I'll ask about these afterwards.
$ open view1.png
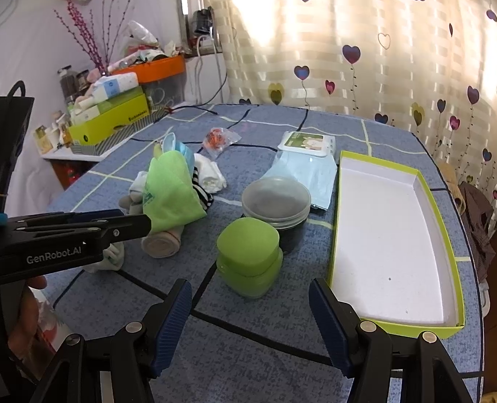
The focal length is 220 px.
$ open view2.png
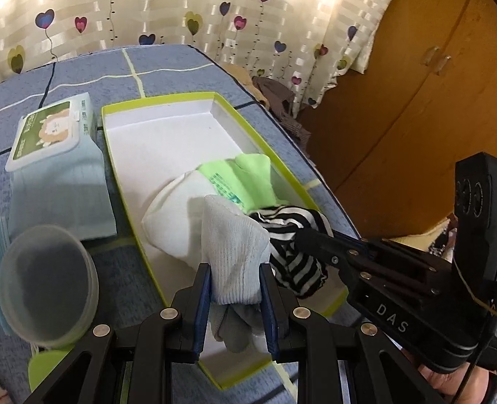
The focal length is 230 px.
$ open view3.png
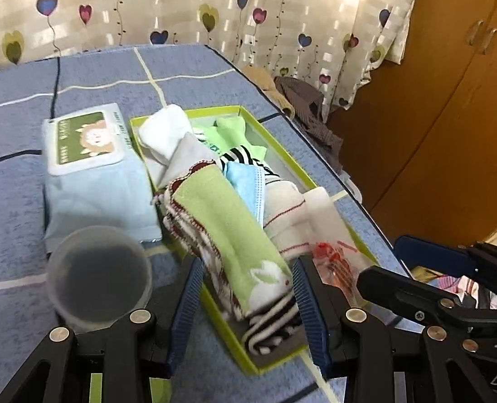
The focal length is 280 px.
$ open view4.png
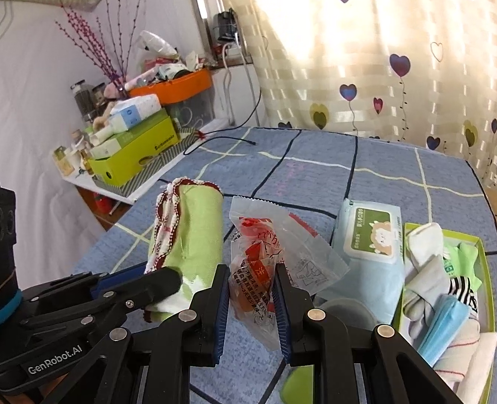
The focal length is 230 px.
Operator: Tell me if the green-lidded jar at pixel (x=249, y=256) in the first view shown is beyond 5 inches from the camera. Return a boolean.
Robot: True
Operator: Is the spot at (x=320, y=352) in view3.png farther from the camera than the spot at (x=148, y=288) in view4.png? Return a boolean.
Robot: False
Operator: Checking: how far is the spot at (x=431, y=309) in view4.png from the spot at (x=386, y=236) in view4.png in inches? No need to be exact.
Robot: 4 inches.
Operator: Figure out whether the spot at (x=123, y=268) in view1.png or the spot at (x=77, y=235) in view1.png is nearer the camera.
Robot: The spot at (x=77, y=235) in view1.png.
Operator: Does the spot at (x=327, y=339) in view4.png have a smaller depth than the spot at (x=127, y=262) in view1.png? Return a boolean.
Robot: True
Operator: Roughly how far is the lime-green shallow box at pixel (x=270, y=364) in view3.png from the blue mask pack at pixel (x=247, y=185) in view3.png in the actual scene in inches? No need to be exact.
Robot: 5 inches.
